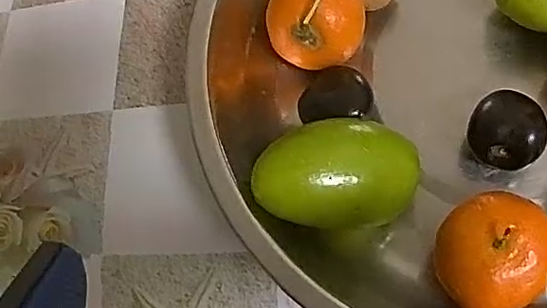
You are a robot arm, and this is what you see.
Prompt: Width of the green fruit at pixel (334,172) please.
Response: approx. 3.4 cm

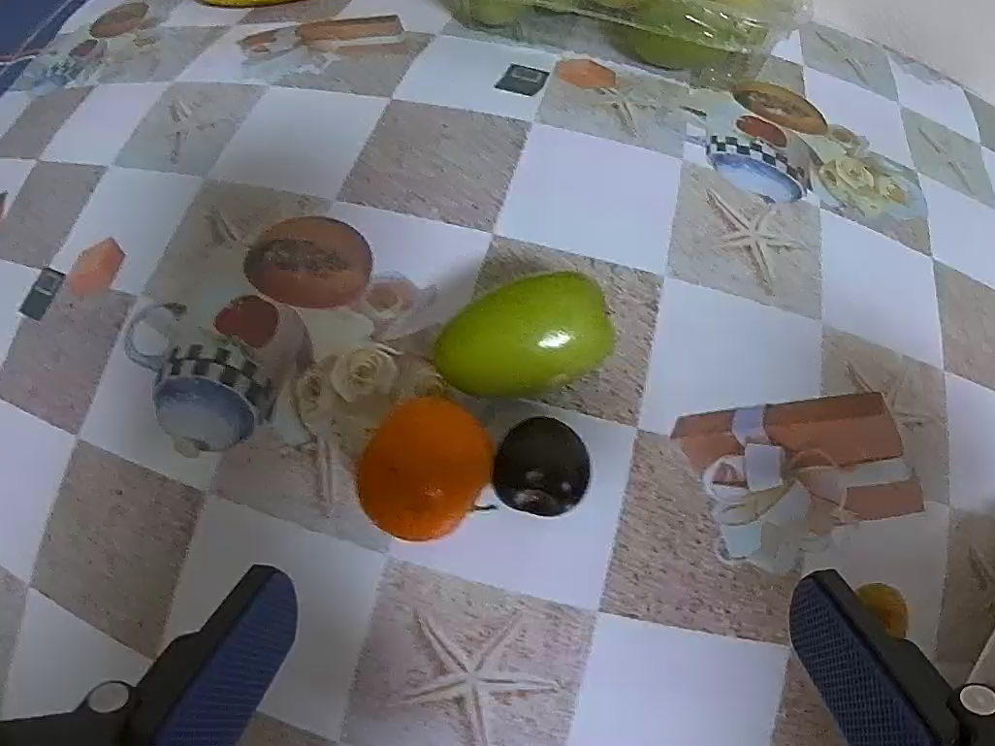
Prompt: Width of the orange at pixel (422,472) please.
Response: approx. 3.1 cm

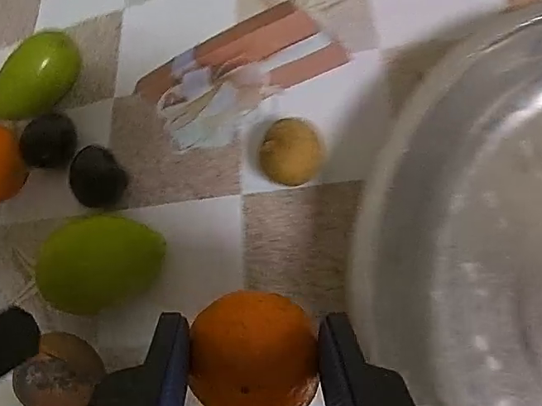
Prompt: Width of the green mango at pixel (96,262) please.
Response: approx. 3.6 cm

